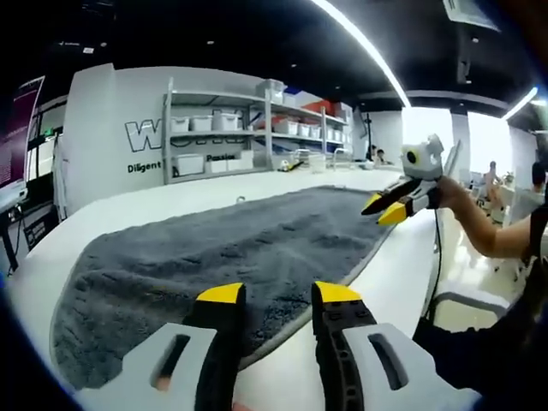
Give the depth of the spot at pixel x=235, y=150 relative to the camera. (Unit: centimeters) 299.8
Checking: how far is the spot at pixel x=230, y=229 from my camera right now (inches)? 10.7
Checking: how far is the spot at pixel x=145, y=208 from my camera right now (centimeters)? 42.4
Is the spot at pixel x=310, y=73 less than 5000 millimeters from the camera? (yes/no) yes
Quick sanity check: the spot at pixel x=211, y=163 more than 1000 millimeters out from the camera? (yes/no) yes
